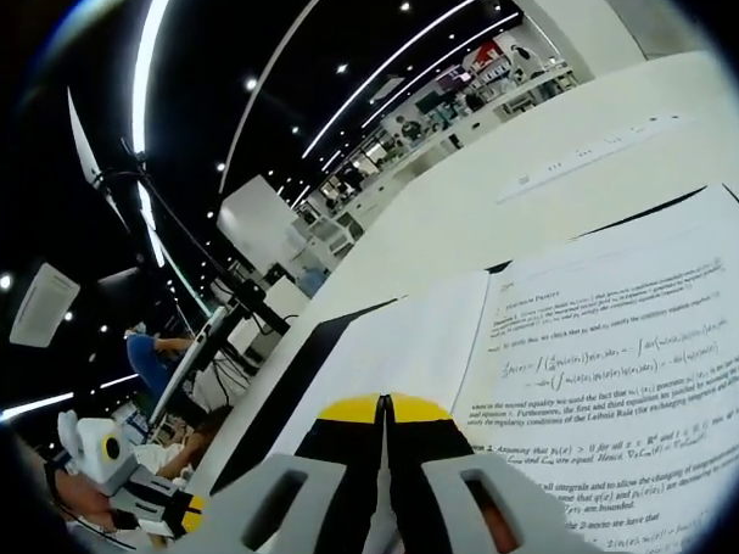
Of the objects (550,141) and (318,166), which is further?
(318,166)

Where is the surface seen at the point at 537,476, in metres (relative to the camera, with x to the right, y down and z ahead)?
(0.060, 0.072, 0.057)

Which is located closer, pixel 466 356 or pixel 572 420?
pixel 572 420

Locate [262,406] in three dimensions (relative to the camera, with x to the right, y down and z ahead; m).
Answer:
(-0.161, 0.189, 0.323)

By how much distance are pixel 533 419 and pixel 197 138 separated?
12.961 feet

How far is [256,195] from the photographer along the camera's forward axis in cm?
437.4

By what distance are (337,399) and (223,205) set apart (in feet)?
15.639

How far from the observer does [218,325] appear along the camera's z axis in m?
0.359

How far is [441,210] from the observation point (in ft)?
1.382

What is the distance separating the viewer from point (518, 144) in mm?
396

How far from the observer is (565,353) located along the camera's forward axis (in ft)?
0.287

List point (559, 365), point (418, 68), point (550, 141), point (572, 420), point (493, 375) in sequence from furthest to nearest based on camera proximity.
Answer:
point (418, 68), point (550, 141), point (493, 375), point (559, 365), point (572, 420)

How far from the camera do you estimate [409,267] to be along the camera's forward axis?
1.071 feet

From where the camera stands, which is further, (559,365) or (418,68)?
(418,68)

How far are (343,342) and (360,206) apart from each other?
2.579m

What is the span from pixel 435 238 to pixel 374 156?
5536 millimetres

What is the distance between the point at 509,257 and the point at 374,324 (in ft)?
0.491

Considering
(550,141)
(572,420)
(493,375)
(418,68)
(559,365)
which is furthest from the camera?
(418,68)

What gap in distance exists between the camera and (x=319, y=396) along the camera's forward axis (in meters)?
0.234

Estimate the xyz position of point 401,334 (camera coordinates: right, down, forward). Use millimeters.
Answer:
(27, 49, 214)

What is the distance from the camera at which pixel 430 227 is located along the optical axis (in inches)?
15.48

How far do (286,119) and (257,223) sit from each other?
6.342ft

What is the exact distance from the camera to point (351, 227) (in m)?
3.128
